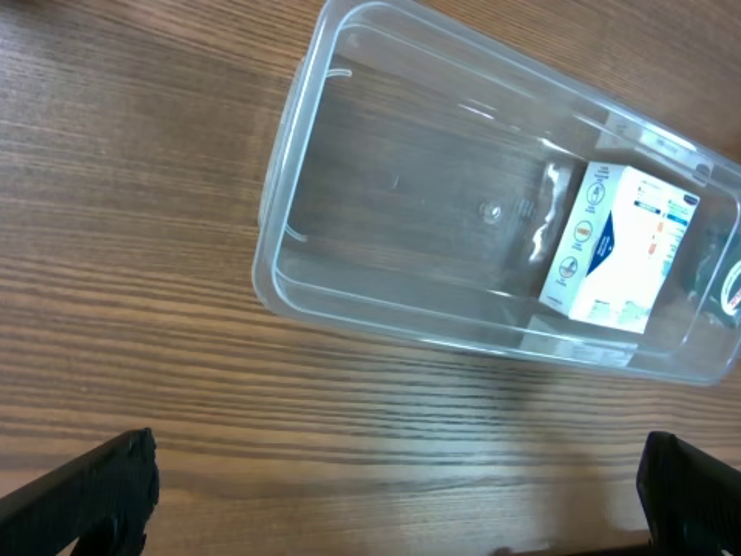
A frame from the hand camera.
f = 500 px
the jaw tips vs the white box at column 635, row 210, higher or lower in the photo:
lower
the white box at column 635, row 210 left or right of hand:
right
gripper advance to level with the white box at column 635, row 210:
10 inches
